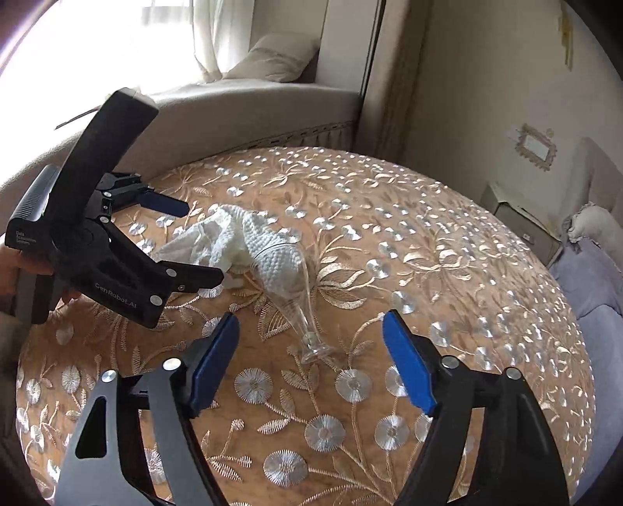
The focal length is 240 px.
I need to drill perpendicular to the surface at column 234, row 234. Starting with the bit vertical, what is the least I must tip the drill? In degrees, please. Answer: 34 deg
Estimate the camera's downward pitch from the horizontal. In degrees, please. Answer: 42 deg
